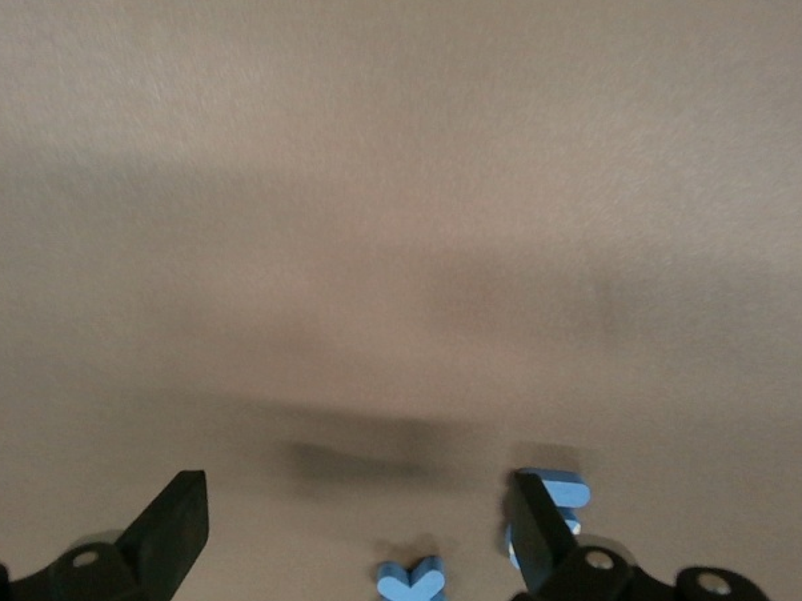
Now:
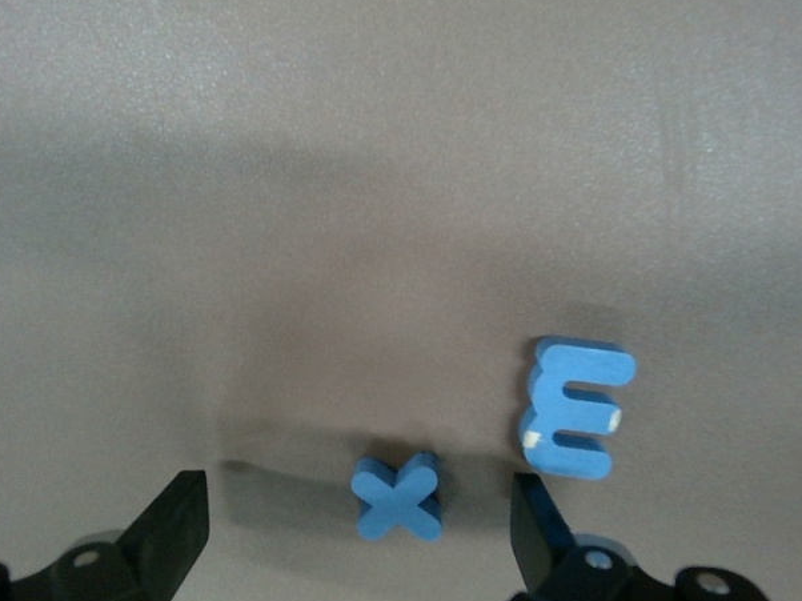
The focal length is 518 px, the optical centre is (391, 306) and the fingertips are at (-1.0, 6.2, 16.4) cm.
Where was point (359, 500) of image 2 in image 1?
[383, 597]
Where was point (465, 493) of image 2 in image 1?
[466, 588]
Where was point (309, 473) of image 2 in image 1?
[342, 574]
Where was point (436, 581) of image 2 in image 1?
out of view
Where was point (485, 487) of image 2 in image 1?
[481, 583]
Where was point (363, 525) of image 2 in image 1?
out of view
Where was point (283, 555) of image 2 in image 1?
out of view
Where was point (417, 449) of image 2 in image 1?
[427, 554]
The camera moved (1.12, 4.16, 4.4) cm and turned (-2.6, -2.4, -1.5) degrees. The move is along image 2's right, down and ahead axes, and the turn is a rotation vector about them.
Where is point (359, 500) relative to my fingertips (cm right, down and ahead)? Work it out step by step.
Match in image 1: (383, 597)
Lens distortion: small
With the camera's turn undone = (383, 597) rotated by (2.6, 2.4, 1.5) degrees = (398, 567)
Shift in y = 567 - 500 = 67 px
Pixels from centre = 567 - 306 = 261 px
Depth = (focal length · move down - pixels from centre · move ahead) / shift = (518 · 4.16 - 261 · 4.4) / 67 = (2154.88 - 1148.4) / 67 = 1006.48 / 67 = 15.0 cm
Right of the camera = (x - centre x) · depth / focal length = (359 - 391) · 15.0 / 518 = -0.9 cm
Down from the camera = (y - centre y) · depth / focal length = (500 - 306) · 15.0 / 518 = 5.6 cm
Offset = (right, down, depth) - fingertips = (-0.9, 5.6, 15.0) - (-1.0, 6.2, 16.4) = (0.1, -0.6, -1.4) cm
Between the fingers? yes
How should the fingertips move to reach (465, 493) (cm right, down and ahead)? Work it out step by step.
Match in image 1: (466, 588)
Lens distortion: small
With the camera's turn undone = (466, 588) rotated by (2.6, 2.4, 1.5) degrees = (479, 562)
Shift in y = 562 - 493 = 69 px
Pixels from centre = 562 - 306 = 256 px
Depth = (focal length · move down - pixels from centre · move ahead) / shift = (518 · 4.16 - 256 · 4.4) / 69 = (2154.88 - 1126.4) / 69 = 1028.48 / 69 = 14.9 cm
Right of the camera = (x - centre x) · depth / focal length = (465 - 391) · 14.9 / 518 = 2.1 cm
Down from the camera = (y - centre y) · depth / focal length = (493 - 306) · 14.9 / 518 = 5.4 cm
Offset = (right, down, depth) - fingertips = (2.1, 5.4, 14.9) - (-1.0, 6.2, 16.4) = (3.1, -0.8, -1.5) cm
Between the fingers? maybe
